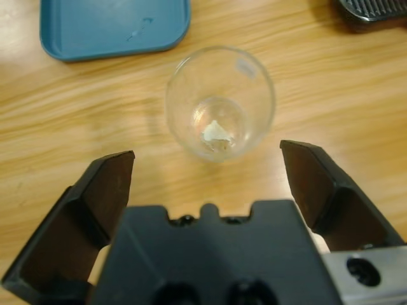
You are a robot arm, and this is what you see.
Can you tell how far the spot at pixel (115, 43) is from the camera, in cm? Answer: It's roughly 20.9 centimeters from the lens.
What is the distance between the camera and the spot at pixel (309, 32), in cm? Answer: The camera is 19.9 centimeters from the spot at pixel (309, 32).
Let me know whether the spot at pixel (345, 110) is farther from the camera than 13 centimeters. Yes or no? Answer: yes
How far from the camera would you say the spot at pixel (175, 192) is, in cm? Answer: Roughly 20.4 centimeters from the viewpoint.
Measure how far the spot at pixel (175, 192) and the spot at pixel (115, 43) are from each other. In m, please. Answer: Roughly 0.177 meters in a straight line.
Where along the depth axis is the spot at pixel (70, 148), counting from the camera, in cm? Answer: It's roughly 21.2 centimeters from the lens.
